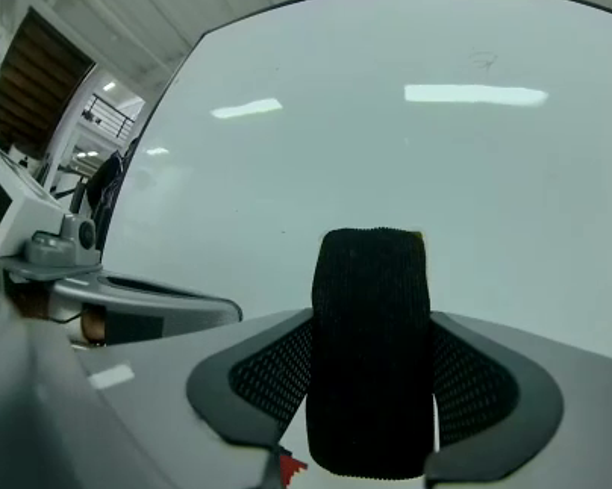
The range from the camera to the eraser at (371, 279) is 0.10 m.
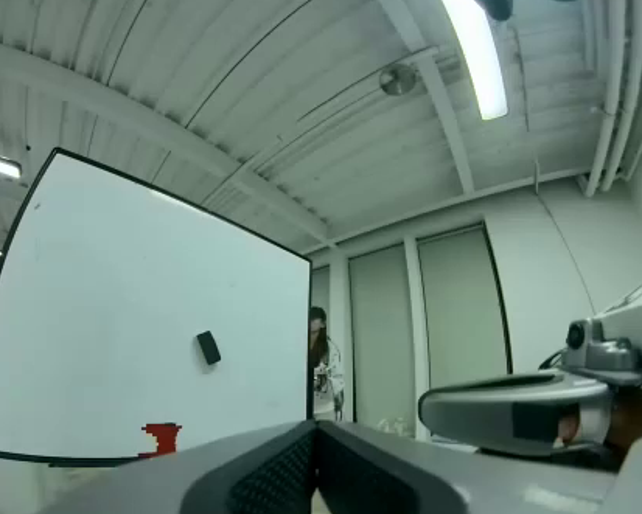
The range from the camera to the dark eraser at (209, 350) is 0.63 m.
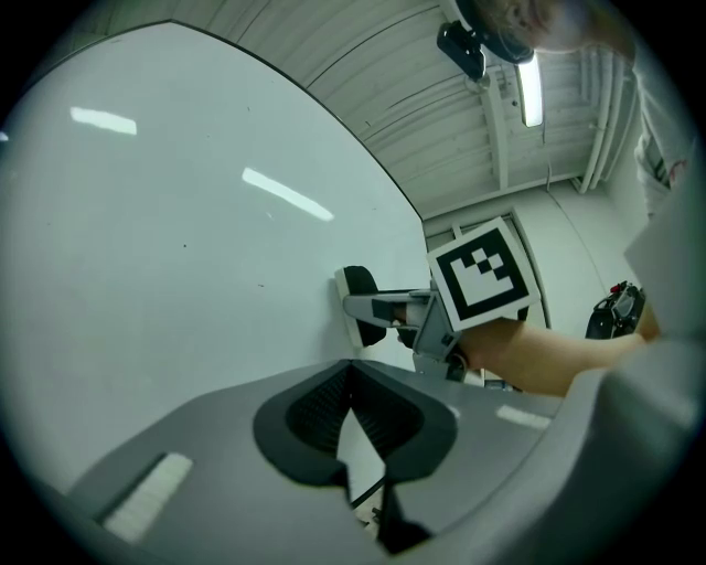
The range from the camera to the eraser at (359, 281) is 0.22 m.
